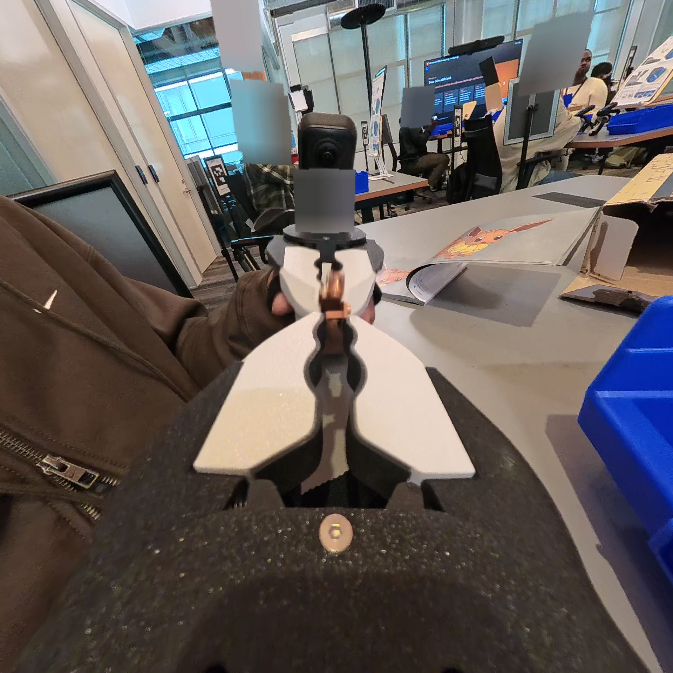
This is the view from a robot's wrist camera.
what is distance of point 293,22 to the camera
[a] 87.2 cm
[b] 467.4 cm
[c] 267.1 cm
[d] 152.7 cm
b
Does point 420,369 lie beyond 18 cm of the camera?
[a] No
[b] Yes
a
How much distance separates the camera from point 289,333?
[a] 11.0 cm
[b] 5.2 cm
a
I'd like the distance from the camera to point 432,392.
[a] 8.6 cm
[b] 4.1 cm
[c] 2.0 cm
a
